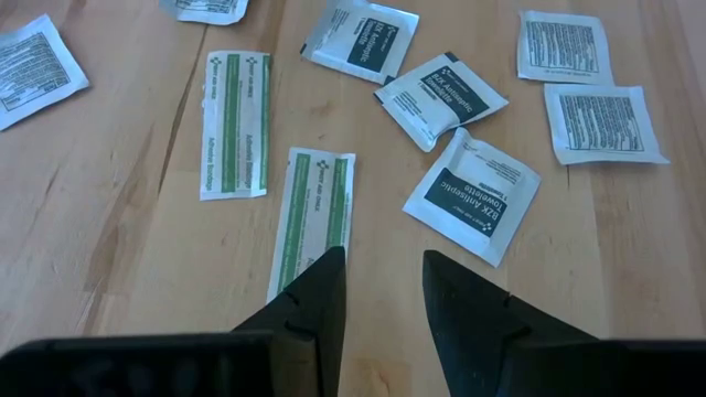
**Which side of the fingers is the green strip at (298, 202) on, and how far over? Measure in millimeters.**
39 mm to the left

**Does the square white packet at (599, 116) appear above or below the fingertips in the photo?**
above

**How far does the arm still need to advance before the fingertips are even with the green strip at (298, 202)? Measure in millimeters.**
71 mm

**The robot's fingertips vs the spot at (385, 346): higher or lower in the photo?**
higher

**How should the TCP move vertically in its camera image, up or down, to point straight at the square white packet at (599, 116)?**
up

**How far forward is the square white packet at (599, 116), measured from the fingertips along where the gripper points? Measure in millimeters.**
104 mm

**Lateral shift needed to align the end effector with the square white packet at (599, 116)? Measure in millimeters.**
124 mm to the right

